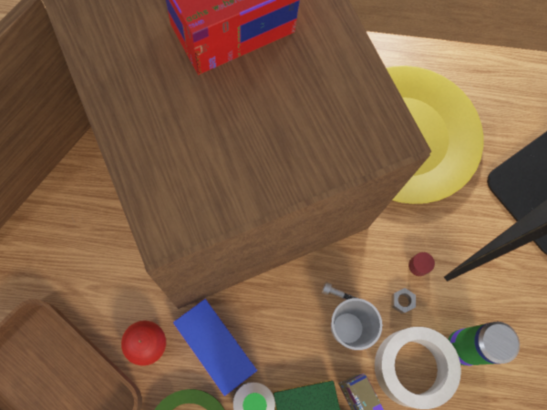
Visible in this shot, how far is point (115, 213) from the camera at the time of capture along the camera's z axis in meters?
0.93

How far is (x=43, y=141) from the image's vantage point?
866 mm

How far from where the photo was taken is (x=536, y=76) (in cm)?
104.1

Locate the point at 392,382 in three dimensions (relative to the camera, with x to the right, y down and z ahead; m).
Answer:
(0.165, 0.246, 0.837)

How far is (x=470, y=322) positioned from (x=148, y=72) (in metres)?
0.60

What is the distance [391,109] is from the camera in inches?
25.72

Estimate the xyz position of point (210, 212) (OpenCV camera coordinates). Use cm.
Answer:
(-6.5, 0.8, 60.9)

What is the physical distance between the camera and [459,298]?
3.033 feet

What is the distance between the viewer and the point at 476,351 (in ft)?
2.60

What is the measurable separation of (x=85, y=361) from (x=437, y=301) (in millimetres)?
532

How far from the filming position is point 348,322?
2.955ft

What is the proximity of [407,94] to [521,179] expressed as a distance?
0.23m

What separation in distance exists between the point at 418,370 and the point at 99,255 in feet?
1.67

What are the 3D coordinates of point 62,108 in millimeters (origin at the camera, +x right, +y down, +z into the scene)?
(-306, -139, 857)

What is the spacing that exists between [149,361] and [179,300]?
0.10m

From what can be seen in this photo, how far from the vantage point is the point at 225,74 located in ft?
2.15

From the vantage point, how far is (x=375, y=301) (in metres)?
0.92
